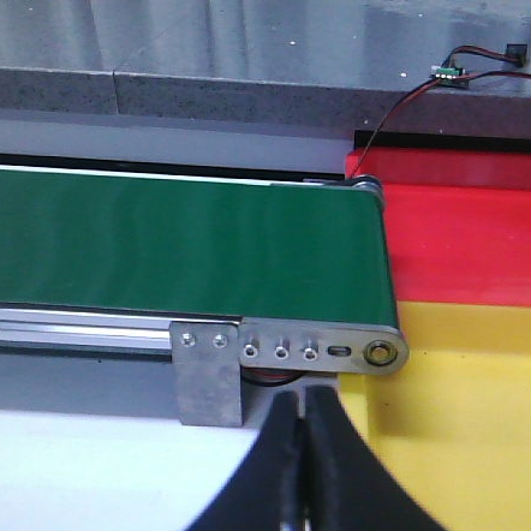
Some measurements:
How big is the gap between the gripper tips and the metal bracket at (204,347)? About 182 mm.
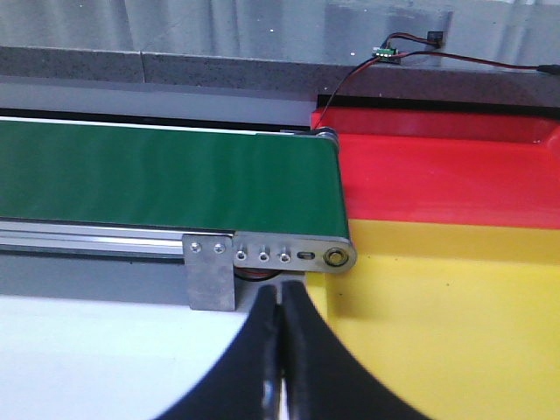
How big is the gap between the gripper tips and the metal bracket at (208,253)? About 181 mm.
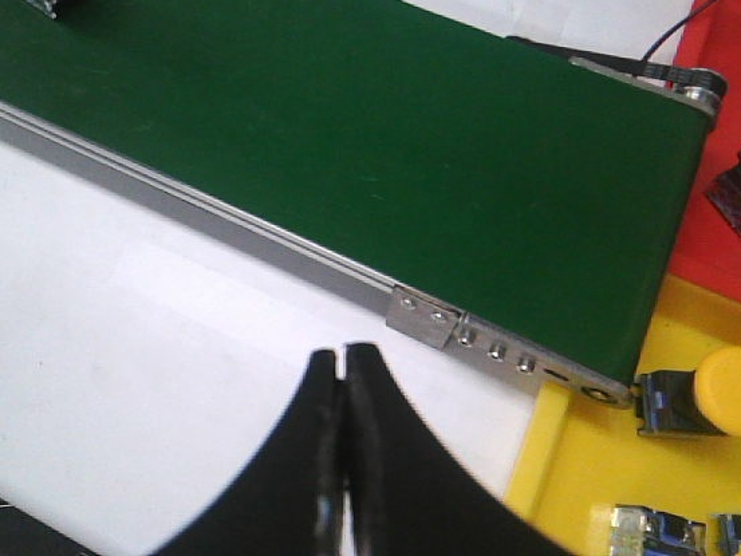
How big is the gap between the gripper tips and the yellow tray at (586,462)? About 264 mm.
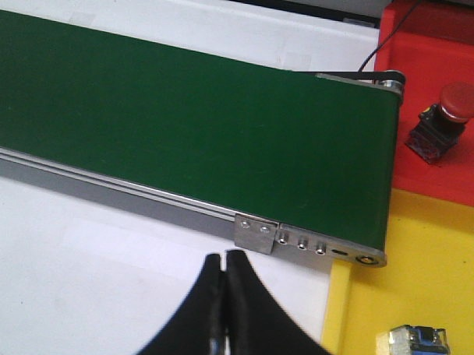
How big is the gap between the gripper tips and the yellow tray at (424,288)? About 272 mm.
